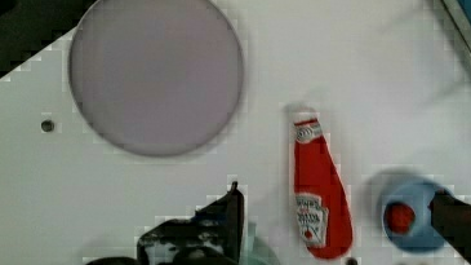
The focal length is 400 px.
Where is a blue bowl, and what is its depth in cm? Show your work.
Location: (410, 190)
Edge pixels: (410, 251), (414, 177)
Apparent size = √((414 - 410)² + (251 - 177)²) = 74 px
Actual size ≈ 10.4 cm
Distance from the camera = focal length × actual size / apparent size = 400 × 10.4 / 74 = 56.2 cm
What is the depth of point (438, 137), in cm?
58.7
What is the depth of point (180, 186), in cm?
57.3
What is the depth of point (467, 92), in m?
0.59
